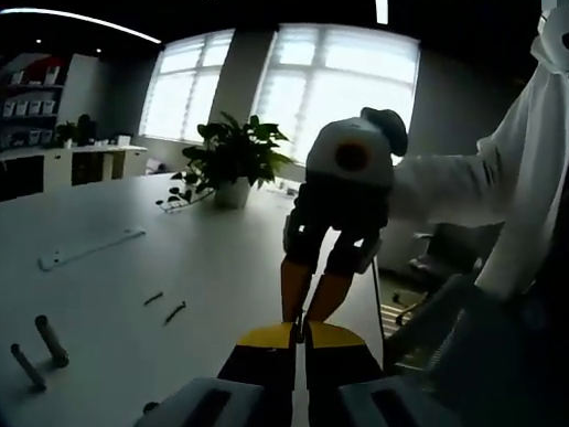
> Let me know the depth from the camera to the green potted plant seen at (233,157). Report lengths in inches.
30.9
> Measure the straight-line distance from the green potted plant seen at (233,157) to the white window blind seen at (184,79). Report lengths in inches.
129.2
